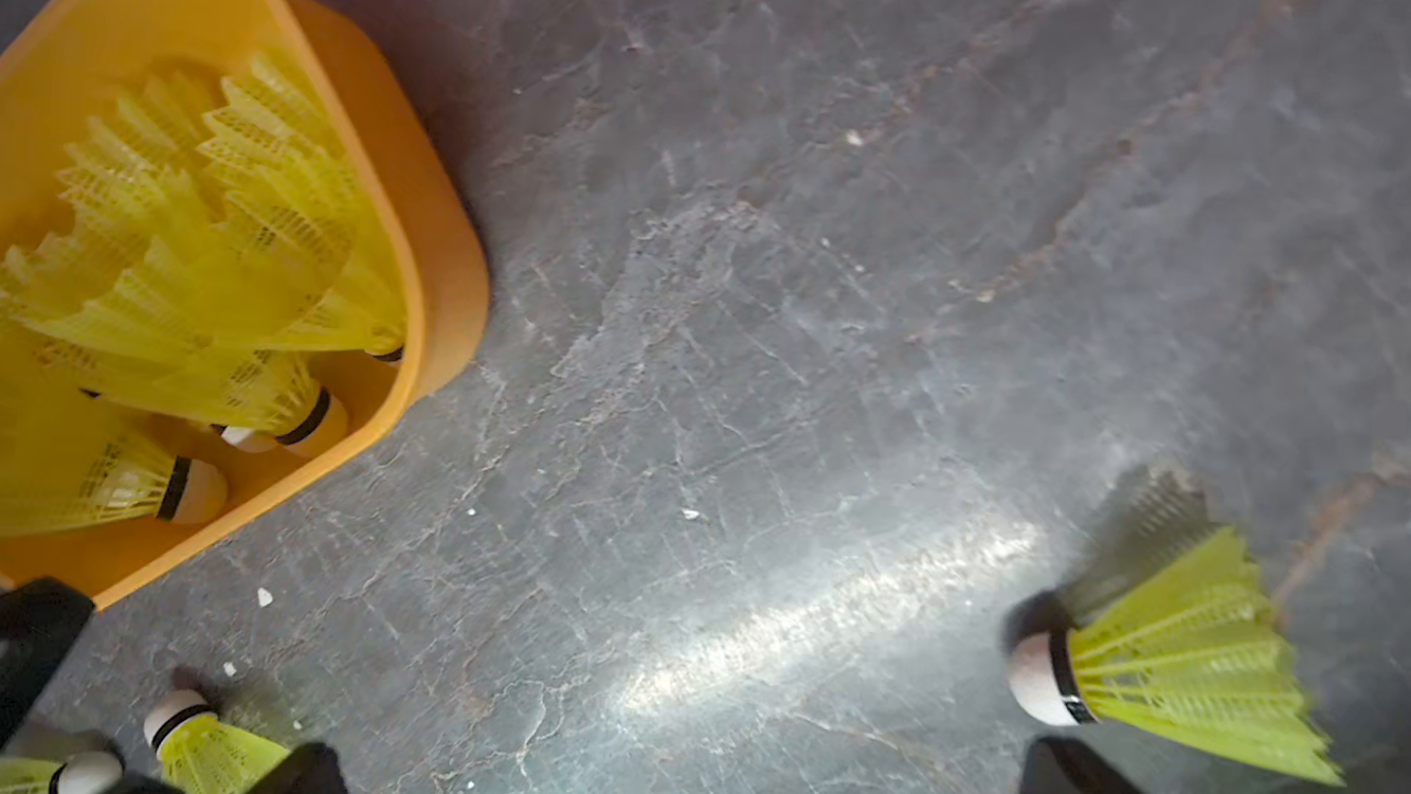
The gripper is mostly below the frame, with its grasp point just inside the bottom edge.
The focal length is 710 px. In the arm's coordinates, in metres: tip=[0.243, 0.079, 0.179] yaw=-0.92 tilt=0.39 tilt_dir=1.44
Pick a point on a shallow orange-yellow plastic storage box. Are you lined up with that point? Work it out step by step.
Shallow orange-yellow plastic storage box: at (168, 0)
Going straight down, the gripper lands at: (820, 439)
Error right in the picture ≈ -0.215 m
Error up in the picture ≈ 0.137 m
Picture right, in the arm's axes = (cos(yaw), sin(yaw)) = (cos(-0.92), sin(-0.92)) = (0.606, -0.796)
Picture up, in the arm's axes = (-sin(yaw), cos(yaw)) = (0.796, 0.606)
Move = error right × picture right + error up × picture up = -0.215 × (0.606, -0.796) + 0.137 × (0.796, 0.606) = (-0.021, 0.254) m
Target = tip + move = (0.243, 0.079) + (-0.021, 0.254) = (0.222, 0.333) m
Length of the move = √((-0.021)² + 0.254²) = 0.255 m
Lined up (within 0.02 m)? 0.255 ≥ 0.02, so no
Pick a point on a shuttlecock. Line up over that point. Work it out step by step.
Shuttlecock: at (1177, 666)
Going straight down, the gripper lands at: (820, 439)
Error right in the picture ≈ 0.105 m
Error up in the picture ≈ -0.042 m
Picture right, in the arm's axes = (cos(yaw), sin(yaw)) = (cos(-0.92), sin(-0.92)) = (0.606, -0.796)
Picture up, in the arm's axes = (-sin(yaw), cos(yaw)) = (0.796, 0.606)
Move = error right × picture right + error up × picture up = 0.105 × (0.606, -0.796) + (-0.042) × (0.796, 0.606) = (0.030, -0.109) m
Target = tip + move = (0.243, 0.079) + (0.030, -0.109) = (0.273, -0.030) m
Length of the move = √(0.030² + (-0.109)²) = 0.113 m
Already lined up (within 0.02 m)? 0.113 ≥ 0.02, so no
